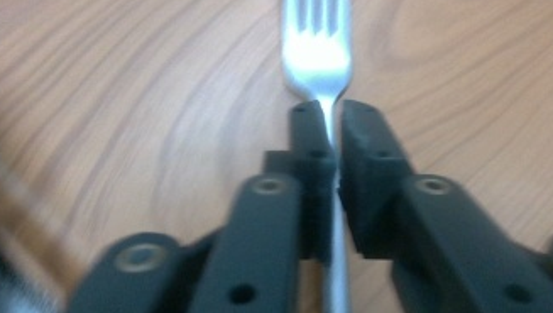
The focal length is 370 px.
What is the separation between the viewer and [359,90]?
0.135 metres

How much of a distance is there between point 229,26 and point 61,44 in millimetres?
55

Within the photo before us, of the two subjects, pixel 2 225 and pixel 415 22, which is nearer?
pixel 2 225

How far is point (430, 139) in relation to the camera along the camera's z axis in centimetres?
13.6

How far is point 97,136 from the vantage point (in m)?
0.123

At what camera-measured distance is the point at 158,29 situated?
0.131 meters

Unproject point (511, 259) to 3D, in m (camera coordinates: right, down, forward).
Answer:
(0.038, 0.017, 0.055)

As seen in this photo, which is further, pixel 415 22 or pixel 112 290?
pixel 415 22

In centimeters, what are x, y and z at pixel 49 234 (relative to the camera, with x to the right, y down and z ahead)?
(-6.8, 2.4, 11.6)

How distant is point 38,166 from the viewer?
119 mm

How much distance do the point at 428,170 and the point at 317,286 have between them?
6.1cm

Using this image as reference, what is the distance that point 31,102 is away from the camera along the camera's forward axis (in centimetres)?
12.2

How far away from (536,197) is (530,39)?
0.221 feet

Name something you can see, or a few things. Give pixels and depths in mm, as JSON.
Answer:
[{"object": "silver metal fork", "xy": [317, 41], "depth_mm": 135}]

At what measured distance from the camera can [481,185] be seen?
135 millimetres

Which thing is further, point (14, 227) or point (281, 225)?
point (14, 227)

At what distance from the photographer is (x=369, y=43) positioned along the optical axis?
0.139 meters

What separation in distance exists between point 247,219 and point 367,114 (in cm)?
4.7
